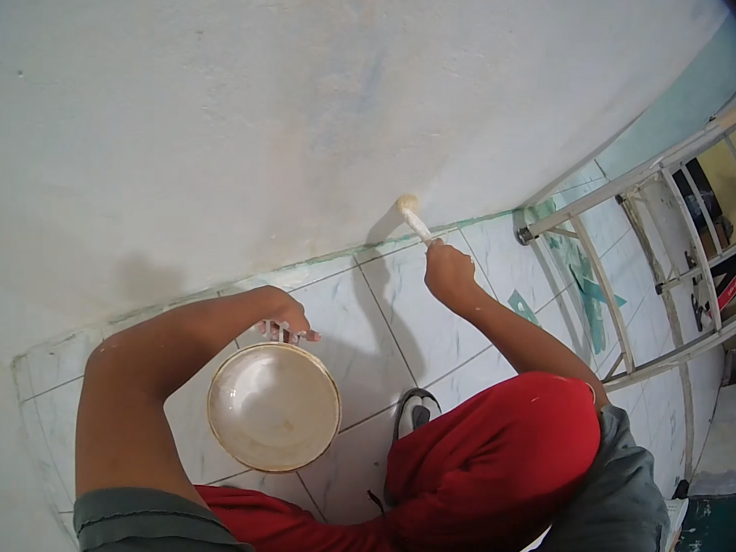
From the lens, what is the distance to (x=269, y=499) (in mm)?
195

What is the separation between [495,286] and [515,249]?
15.0 centimetres

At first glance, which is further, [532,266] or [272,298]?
[532,266]

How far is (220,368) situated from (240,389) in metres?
0.184

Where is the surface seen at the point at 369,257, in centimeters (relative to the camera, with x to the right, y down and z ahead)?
(0.2, -4.1, 68.1)

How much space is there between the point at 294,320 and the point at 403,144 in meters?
0.282

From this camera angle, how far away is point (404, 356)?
62.1 centimetres

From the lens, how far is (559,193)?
99.6 cm

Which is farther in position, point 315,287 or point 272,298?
point 315,287

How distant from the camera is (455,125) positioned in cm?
37.4

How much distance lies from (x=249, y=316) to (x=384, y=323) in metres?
0.358

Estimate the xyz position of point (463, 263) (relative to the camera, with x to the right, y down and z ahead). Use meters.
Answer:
(0.144, -0.020, 0.446)

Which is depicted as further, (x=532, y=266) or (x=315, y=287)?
(x=532, y=266)

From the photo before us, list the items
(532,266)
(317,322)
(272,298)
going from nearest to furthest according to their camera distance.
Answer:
(272,298), (317,322), (532,266)

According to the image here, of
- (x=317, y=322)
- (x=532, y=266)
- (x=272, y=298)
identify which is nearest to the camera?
(x=272, y=298)

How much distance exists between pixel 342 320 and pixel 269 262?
0.188 meters

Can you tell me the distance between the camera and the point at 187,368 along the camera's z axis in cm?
22.2

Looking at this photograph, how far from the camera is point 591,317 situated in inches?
32.18

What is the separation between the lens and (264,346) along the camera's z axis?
1.265 ft

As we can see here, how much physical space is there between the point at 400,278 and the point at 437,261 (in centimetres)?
23.8

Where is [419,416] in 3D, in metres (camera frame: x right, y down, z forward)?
(0.101, 0.267, 0.539)

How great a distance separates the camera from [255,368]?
0.531m

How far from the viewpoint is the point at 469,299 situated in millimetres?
403
